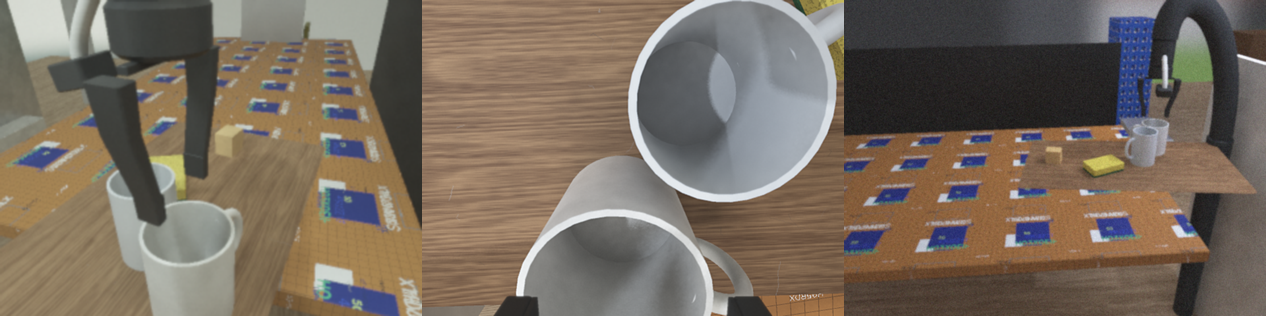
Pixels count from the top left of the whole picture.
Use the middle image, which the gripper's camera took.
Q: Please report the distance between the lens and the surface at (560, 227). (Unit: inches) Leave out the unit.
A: 5.1
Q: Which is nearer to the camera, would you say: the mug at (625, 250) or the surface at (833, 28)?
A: surface at (833, 28)
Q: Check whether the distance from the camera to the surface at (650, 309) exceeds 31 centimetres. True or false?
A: False.
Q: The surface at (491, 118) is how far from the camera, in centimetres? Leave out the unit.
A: 21.7
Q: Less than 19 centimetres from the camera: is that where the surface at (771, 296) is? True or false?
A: False.
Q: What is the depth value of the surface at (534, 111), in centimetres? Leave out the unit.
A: 21.6
